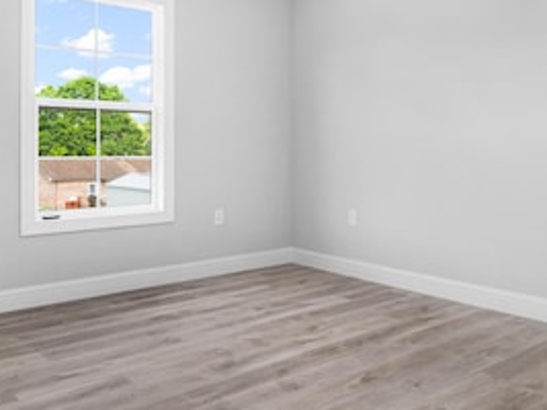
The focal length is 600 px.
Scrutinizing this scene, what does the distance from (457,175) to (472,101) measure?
521 mm

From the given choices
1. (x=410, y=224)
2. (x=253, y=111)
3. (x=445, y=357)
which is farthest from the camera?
(x=253, y=111)

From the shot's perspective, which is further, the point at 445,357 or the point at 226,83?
the point at 226,83

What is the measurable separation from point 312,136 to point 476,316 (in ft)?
7.28

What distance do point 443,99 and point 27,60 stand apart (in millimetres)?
2837

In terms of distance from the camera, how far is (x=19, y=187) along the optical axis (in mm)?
4129

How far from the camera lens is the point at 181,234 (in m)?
4.93

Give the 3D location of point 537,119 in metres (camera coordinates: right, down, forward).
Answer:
(1.65, -0.53, 3.57)

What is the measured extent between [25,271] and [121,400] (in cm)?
186

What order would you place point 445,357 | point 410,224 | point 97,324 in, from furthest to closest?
point 410,224, point 97,324, point 445,357

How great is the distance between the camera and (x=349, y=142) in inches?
195

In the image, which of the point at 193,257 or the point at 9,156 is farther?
the point at 193,257

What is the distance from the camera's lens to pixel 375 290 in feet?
14.8

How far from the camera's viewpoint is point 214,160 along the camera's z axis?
16.6 ft

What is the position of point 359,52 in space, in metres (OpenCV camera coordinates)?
(0.71, -1.25, 4.78)

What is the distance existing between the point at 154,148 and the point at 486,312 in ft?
9.01

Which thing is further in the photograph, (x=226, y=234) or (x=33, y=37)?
(x=226, y=234)

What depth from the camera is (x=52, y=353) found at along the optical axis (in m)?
3.30

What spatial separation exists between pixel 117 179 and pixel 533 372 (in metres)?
3.21

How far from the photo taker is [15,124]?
409 cm

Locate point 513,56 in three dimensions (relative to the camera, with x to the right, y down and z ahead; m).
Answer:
(1.55, -0.96, 3.68)

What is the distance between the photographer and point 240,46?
513 cm

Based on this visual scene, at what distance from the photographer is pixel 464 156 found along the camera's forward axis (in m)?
4.04
